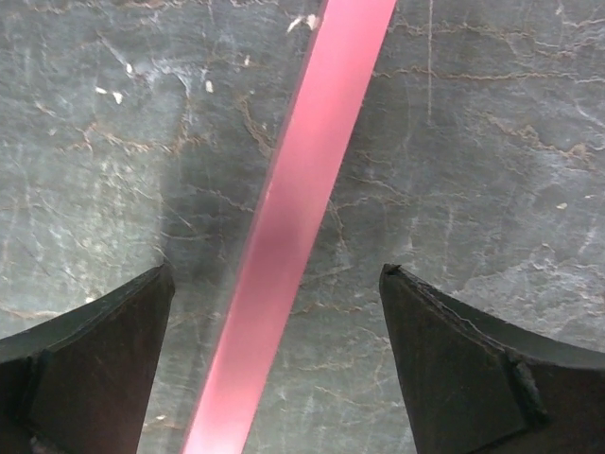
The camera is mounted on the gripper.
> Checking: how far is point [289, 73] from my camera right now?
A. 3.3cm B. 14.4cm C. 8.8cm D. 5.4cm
B
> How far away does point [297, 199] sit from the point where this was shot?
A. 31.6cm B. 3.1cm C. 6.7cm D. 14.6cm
D
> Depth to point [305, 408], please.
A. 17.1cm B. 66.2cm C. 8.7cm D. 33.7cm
A
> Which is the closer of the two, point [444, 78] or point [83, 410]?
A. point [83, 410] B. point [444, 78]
A
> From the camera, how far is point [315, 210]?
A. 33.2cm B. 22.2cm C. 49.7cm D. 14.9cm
D
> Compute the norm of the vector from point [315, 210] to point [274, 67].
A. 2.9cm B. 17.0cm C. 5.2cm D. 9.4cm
C
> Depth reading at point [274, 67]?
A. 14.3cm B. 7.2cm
A
